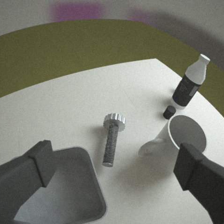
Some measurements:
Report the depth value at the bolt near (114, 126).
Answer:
roughly 26.6cm
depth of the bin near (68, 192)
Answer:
roughly 19.3cm
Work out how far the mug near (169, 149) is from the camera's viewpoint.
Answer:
roughly 19.4cm
